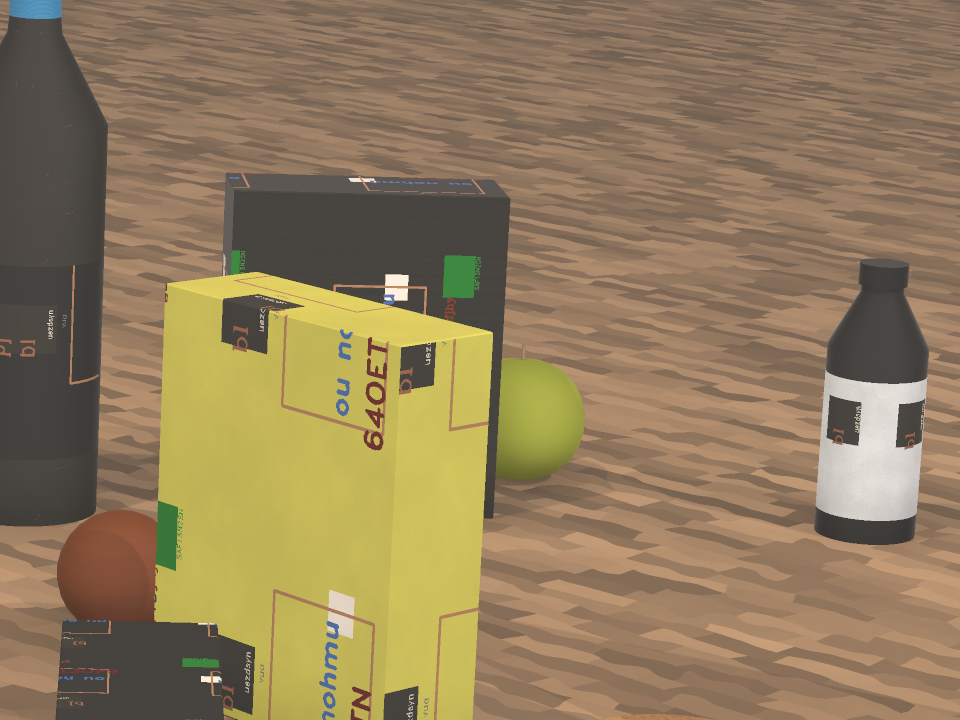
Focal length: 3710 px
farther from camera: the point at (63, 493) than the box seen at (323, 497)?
Yes
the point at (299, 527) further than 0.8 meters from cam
Yes
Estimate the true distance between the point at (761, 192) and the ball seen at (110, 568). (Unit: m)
About 1.64 meters
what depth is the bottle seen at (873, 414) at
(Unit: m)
About 2.22 meters
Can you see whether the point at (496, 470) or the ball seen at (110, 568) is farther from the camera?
The point at (496, 470)
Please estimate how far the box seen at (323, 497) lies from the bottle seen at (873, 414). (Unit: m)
About 0.54 meters
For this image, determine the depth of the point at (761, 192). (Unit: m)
About 3.49 meters
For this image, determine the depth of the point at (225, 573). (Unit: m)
About 1.83 meters
